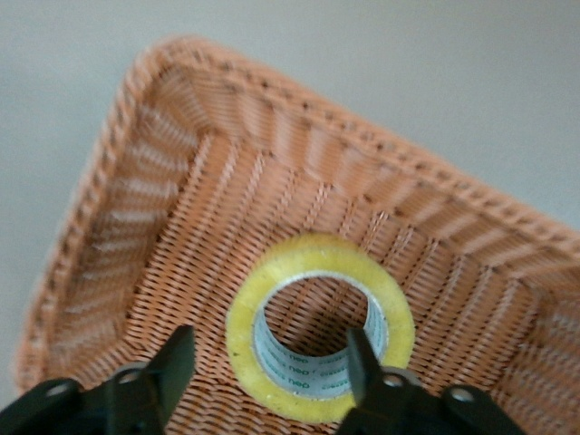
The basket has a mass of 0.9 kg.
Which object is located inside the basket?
A roll of yellow tape is in the basket.
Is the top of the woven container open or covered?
Open
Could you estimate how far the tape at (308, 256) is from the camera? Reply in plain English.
Looking through the camera, the tape at (308, 256) is about 20.6 cm away.
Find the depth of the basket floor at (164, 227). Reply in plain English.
The camera is separated from the basket floor at (164, 227) by 25.8 cm.
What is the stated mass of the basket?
The stated mass of the basket is 0.9 kg.
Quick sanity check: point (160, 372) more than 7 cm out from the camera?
Yep
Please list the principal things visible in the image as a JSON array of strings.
["woven container", "yellow ring-shaped roll", "black gripper fingers", "plain grey surface"]
